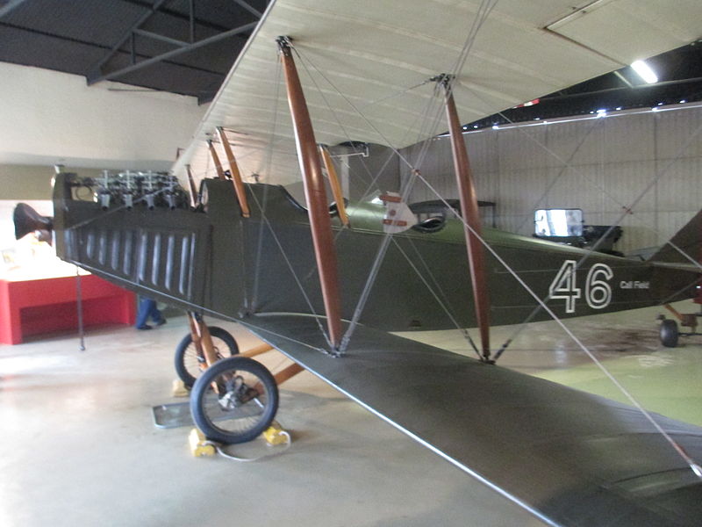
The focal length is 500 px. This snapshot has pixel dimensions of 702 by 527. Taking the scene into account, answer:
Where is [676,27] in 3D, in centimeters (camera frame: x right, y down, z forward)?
(161, -117, 246)

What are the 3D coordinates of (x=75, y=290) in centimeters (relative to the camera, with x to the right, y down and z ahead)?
(-419, 41, 756)

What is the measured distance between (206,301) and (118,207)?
3.08 feet

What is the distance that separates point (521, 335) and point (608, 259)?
203 centimetres

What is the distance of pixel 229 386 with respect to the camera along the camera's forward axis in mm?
3424

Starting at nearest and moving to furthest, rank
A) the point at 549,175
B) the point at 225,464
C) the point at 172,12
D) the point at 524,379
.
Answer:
1. the point at 524,379
2. the point at 225,464
3. the point at 172,12
4. the point at 549,175

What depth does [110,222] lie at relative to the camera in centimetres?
365

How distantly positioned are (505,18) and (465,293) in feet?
7.99

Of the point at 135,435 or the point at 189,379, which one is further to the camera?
the point at 189,379

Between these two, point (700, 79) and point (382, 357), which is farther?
point (700, 79)

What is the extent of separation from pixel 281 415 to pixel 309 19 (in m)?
2.83

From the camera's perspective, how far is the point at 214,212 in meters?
3.81

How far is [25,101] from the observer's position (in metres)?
7.98

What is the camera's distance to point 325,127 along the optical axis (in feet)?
14.5

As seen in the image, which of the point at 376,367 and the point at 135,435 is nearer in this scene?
the point at 376,367

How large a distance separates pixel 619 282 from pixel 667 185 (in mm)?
6813

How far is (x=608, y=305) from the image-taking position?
193 inches

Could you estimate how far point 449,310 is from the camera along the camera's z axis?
14.3 ft

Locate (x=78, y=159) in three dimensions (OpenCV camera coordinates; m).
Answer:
(-4.72, -1.80, 8.63)

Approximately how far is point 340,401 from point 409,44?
2.78 m

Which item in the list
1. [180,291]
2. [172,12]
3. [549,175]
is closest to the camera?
[180,291]

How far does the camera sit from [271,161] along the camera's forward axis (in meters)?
5.70

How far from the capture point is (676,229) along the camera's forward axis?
10211 mm
